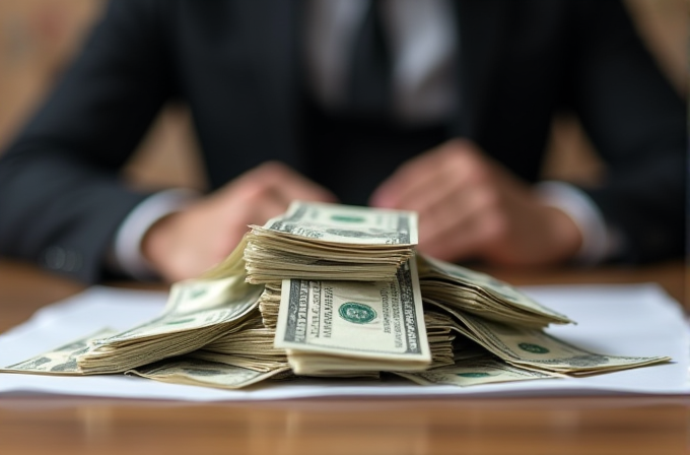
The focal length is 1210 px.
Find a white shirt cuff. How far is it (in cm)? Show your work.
Pixel: (582, 219)
Edge pixels: (551, 182), (610, 256)
Size in pixels = sqrt((610 - 551)**2 + (256 - 182)**2) = 95 px
Real size ~ 8.2 cm
Depth = focal length * real size / size in pixels = 1210 * 8.2 / 95 = 104.4 cm
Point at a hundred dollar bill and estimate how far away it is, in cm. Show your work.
Pixel: (538, 347)
Edge pixels: (424, 301), (668, 360)
Size in pixels = sqrt((668 - 424)**2 + (360 - 301)**2) = 251 px
Real size ~ 13.7 cm
Depth = focal length * real size / size in pixels = 1210 * 13.7 / 251 = 66.0 cm
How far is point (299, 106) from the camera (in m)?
1.238
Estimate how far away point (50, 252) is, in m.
1.019
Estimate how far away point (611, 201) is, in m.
1.058
